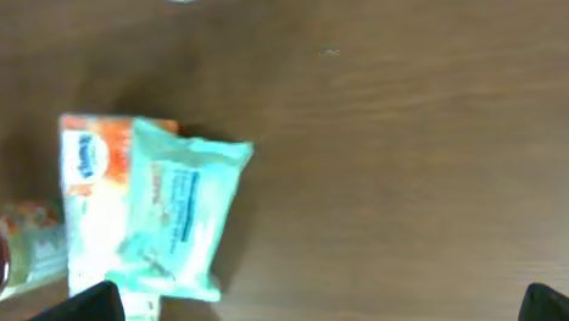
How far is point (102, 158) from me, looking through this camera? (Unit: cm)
28.5
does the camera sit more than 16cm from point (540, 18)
yes
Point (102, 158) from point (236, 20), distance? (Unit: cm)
13.8
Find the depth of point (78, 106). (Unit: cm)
36.2
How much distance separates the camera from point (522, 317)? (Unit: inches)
3.5
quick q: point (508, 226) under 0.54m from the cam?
yes
